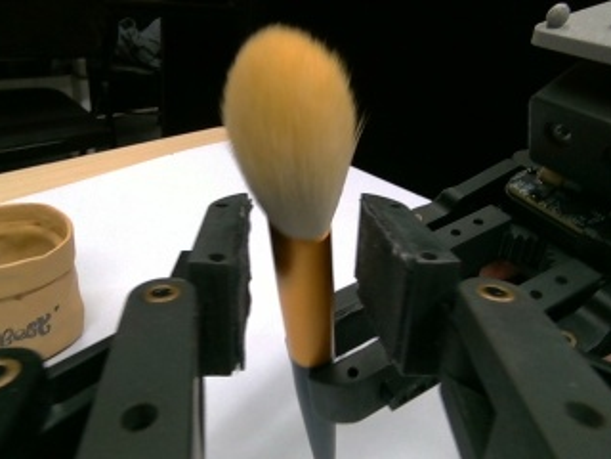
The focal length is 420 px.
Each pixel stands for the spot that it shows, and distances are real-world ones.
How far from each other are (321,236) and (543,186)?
0.116m

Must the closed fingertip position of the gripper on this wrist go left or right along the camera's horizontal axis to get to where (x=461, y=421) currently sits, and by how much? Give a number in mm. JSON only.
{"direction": "right", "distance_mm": 25}

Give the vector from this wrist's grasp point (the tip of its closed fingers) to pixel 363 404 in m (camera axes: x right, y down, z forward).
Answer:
(0.014, 0.047, 0.006)

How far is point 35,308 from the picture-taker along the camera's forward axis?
0.215m

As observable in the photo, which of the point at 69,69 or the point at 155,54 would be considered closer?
the point at 69,69

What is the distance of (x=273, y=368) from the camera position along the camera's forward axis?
271 millimetres

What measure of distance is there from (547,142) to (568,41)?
1.29 inches

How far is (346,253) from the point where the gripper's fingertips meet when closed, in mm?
294

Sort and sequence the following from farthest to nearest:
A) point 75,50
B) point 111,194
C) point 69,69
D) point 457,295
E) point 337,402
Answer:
point 69,69, point 75,50, point 111,194, point 337,402, point 457,295

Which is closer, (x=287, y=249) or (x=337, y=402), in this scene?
(x=287, y=249)

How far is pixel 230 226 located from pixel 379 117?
3.562 ft

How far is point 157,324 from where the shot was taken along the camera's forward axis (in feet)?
0.205

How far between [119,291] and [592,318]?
0.285 meters

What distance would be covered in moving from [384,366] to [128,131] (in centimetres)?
232.8

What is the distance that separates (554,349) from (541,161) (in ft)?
0.378

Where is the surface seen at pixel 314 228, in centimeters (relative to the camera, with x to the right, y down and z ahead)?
(0.1, 0.0, 7.7)

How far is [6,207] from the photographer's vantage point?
9.21 inches

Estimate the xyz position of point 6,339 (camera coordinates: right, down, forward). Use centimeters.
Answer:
(-16.0, 5.9, 21.0)

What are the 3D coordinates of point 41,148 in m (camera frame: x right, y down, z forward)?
(-0.677, -0.208, 1.010)

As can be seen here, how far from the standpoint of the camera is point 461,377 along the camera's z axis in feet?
0.250

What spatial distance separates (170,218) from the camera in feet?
1.298

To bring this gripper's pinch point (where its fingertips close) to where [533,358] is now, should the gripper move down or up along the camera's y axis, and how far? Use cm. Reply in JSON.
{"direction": "down", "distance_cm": 1.6}

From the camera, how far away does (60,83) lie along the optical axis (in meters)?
1.519

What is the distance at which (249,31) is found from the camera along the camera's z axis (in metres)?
1.345

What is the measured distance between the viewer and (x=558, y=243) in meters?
0.147

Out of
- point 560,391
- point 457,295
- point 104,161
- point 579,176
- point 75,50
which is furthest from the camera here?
point 75,50

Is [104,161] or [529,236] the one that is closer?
[529,236]
